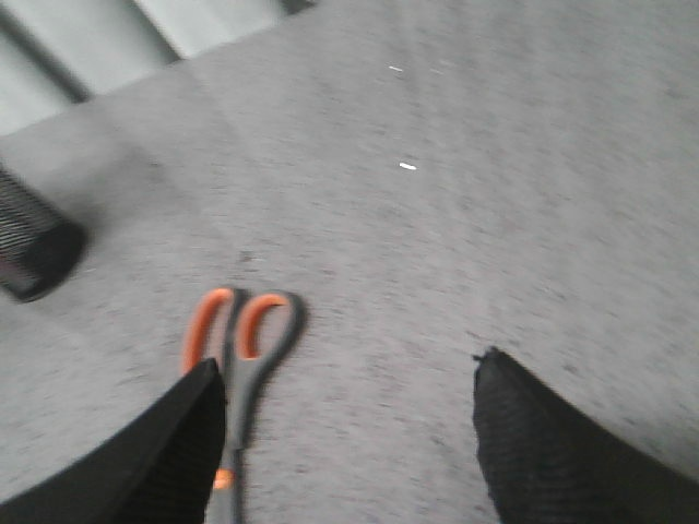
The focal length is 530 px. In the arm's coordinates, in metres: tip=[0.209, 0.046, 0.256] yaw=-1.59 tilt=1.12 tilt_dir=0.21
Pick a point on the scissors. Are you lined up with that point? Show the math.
Scissors: at (224, 324)
Spot straight below the gripper: below the image
Error right in the image ≈ -0.145 m
Error up in the image ≈ 0.131 m
Image right, in the arm's axes = (cos(yaw), sin(yaw)) = (cos(-1.59), sin(-1.59)) = (-0.019, -1.000)
Image up, in the arm's axes = (-sin(yaw), cos(yaw)) = (1.000, -0.019)
Move = error right × image right + error up × image up = -0.145 × (-0.019, -1.000) + 0.131 × (1.000, -0.019) = (0.134, 0.143) m
Target = tip + move = (0.209, 0.046) + (0.134, 0.143) = (0.343, 0.189) m
Distance to move = √(0.134² + 0.143²) = 0.196 m
Lined up (within 0.02 m)? 0.196 ≥ 0.02, so no
